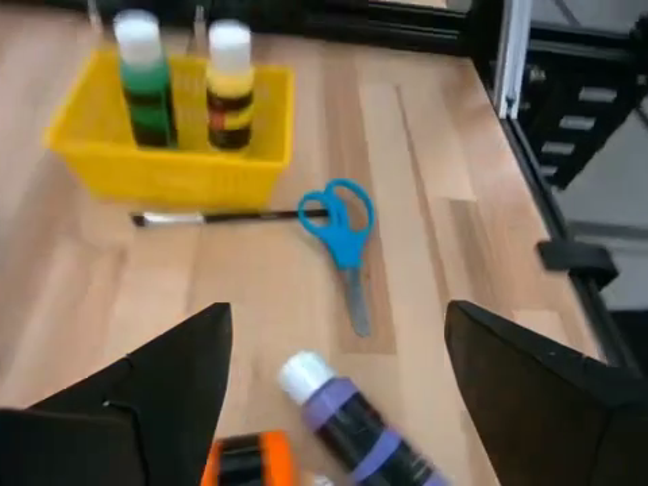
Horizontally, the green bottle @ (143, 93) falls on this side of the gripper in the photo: left
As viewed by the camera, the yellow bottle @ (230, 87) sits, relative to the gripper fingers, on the left.
